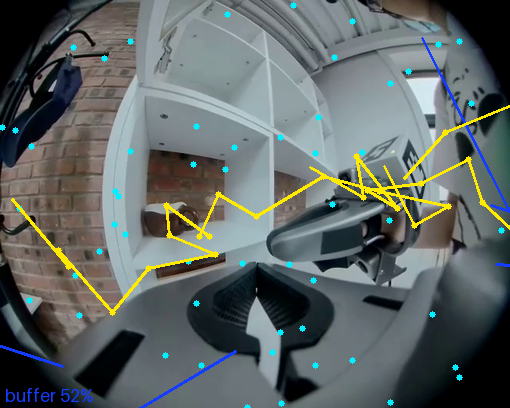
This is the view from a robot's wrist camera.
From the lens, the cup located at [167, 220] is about 20.7 cm away.
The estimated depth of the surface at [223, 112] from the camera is 18.2 cm.
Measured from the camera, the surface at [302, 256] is 8.7 cm away.
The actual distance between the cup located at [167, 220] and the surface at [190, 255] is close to 9.6 cm.
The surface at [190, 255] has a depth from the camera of 16.4 cm.
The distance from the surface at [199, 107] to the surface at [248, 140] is 14.8 cm.
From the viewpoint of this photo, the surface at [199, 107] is 15.5 cm away.
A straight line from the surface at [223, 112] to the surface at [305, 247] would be 24.1 cm long.
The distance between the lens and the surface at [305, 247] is 8.5 cm.
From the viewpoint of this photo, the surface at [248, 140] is 28.2 cm away.
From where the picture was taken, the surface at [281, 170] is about 64.6 cm away.
